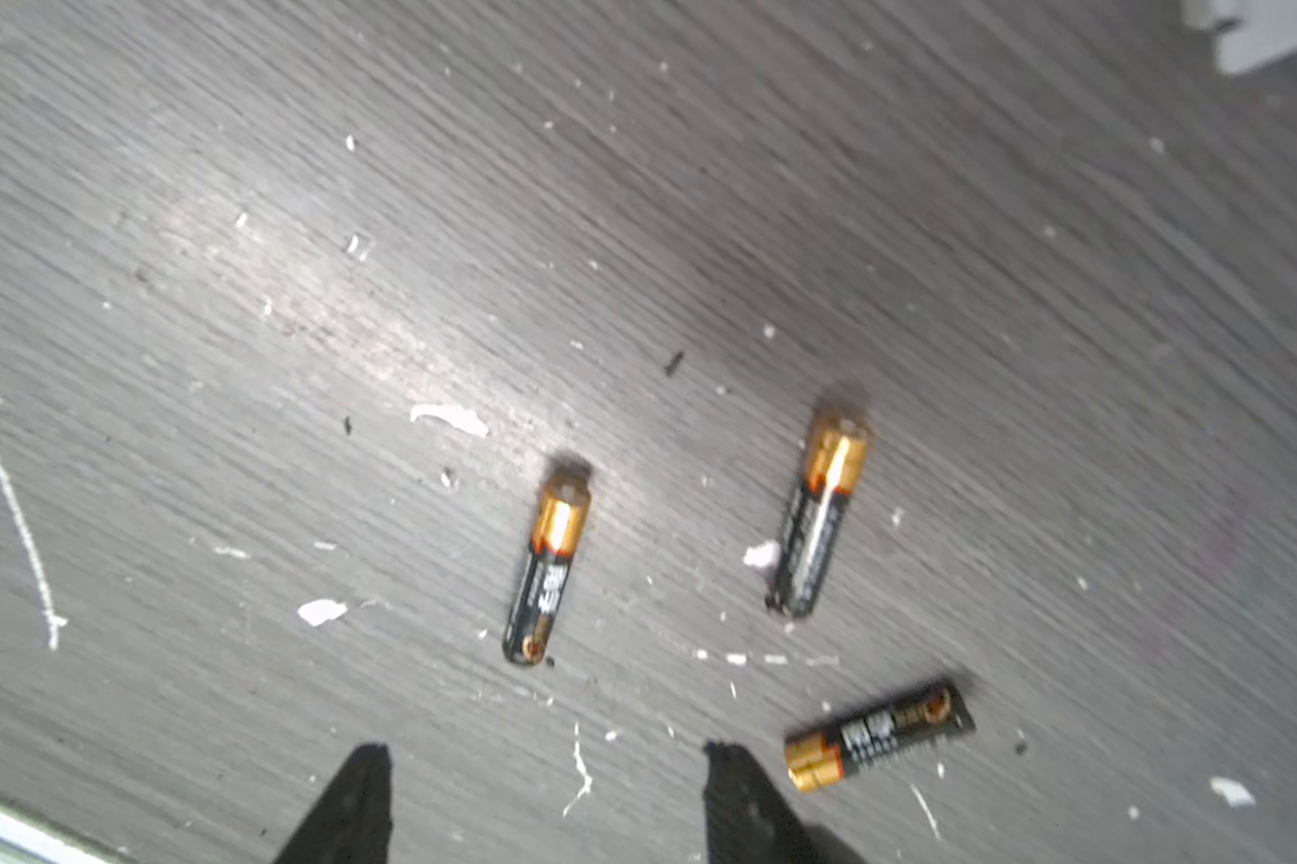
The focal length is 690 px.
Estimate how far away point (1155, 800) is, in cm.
17.7
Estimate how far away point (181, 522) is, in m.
0.16
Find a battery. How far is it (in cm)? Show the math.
Pixel: (842, 748)
Edge pixels: (788, 768), (963, 702)
Apparent span = √((963 - 788)² + (768 - 702)²) = 187 px
Physical span ≈ 4.3 cm
Distance = focal length · physical span / apparent span = 690 · 4.3 / 187 = 15.9 cm
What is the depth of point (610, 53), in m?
0.12
